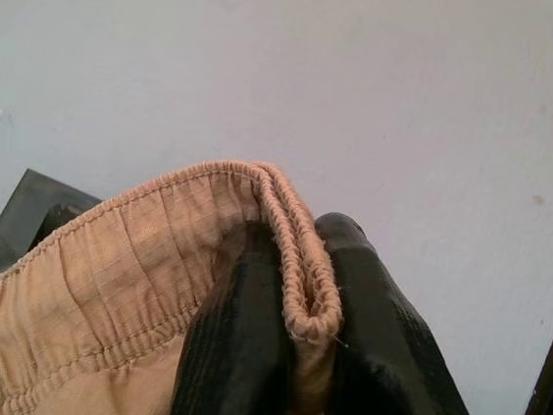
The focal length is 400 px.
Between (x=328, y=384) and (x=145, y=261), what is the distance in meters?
0.058

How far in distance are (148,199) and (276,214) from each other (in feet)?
0.130

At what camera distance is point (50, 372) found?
0.099m

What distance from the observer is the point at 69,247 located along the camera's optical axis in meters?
0.102

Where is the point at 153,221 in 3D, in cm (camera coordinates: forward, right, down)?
(9.9, -3.1, 0.3)

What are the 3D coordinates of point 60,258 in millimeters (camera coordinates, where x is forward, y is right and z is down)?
(101, -57, 13)

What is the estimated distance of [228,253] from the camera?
7.1cm

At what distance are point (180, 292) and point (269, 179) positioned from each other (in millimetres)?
41

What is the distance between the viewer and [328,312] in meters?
0.061

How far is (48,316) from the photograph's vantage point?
100 mm

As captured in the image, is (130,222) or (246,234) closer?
(246,234)

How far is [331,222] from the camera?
7.8 centimetres

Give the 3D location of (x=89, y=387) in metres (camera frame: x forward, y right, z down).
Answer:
(0.096, -0.046, 0.044)

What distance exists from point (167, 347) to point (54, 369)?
2.9cm

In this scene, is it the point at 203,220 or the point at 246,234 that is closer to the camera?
the point at 246,234

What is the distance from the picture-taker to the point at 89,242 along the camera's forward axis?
101 mm

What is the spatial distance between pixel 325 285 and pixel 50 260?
0.254 feet

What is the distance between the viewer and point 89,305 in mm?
100

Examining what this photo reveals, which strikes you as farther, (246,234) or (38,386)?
(38,386)

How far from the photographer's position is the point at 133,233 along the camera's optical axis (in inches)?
3.90
